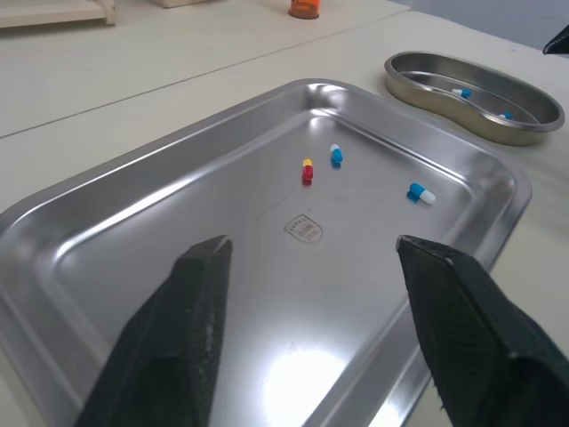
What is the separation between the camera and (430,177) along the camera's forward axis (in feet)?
0.90

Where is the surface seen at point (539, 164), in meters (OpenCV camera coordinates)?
(0.221, -0.045, 0.304)

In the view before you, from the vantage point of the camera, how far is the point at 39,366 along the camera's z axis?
133mm

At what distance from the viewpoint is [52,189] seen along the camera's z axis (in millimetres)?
195

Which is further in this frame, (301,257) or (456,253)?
(301,257)

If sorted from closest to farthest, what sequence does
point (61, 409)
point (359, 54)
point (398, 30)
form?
point (61, 409) < point (359, 54) < point (398, 30)

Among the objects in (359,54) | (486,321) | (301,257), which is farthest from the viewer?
(359,54)

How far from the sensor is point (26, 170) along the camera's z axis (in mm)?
246

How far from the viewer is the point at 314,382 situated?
15.6 centimetres

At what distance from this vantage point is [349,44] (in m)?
0.48

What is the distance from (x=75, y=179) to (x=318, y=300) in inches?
6.15

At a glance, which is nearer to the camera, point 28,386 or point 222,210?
point 28,386

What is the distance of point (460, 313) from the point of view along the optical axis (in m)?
0.07

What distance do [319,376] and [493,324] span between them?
0.11 m

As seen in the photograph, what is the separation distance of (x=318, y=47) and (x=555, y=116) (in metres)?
0.28

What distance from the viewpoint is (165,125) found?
301 millimetres

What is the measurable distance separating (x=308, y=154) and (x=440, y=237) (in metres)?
0.12

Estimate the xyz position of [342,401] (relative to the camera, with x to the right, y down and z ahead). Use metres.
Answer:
(0.024, 0.082, 0.152)

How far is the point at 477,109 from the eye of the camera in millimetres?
312

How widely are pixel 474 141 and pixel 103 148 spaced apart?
28.7cm

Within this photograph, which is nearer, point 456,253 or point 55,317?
point 456,253

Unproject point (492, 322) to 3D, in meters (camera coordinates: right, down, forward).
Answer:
(0.036, 0.019, 0.062)

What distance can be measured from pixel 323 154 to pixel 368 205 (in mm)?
63
